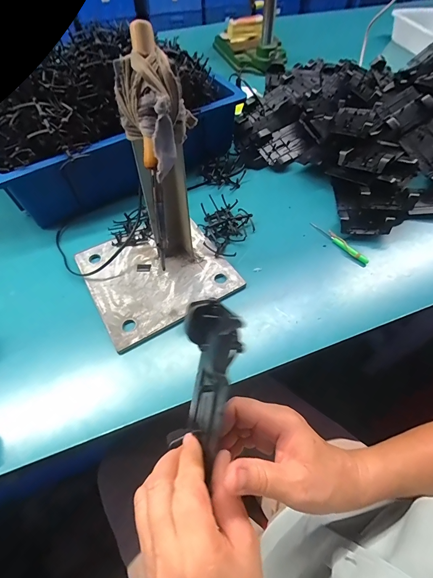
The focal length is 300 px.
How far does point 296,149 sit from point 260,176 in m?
0.105

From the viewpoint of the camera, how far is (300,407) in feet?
1.778

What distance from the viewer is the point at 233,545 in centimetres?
20.2

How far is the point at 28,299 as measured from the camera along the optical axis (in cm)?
43.7

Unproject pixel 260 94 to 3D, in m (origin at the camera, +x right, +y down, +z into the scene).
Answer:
(0.109, -0.481, 0.743)

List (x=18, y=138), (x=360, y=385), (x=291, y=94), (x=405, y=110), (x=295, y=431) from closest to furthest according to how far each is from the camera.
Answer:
(x=295, y=431)
(x=18, y=138)
(x=405, y=110)
(x=291, y=94)
(x=360, y=385)

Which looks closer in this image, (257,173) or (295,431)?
(295,431)

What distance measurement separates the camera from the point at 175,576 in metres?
0.176

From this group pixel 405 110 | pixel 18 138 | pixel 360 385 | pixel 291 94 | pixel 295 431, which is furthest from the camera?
pixel 360 385

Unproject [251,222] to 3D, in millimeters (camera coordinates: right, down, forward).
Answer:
(59, -110, 502)

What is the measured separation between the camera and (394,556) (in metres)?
0.218

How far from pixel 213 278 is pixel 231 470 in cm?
27.1

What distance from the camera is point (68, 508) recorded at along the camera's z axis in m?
0.776

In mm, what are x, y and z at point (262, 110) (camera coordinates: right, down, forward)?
(99, -380, 640)

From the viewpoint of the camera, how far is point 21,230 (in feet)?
1.709

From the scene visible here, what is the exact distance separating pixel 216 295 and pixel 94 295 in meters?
0.172

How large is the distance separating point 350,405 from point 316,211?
0.602 m

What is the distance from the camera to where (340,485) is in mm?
231

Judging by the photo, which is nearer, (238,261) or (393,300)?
(238,261)

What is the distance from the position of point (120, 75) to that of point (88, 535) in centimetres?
98.1

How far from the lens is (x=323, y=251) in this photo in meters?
0.481

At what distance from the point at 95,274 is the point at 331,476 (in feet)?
1.244

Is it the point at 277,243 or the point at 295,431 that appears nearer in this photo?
the point at 295,431
